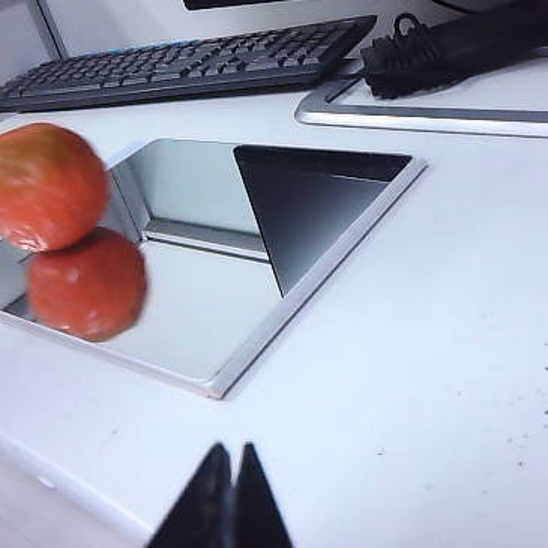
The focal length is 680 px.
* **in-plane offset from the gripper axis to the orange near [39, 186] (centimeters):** 13.9 left; 11.4 down
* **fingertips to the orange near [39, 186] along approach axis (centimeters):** 25.9
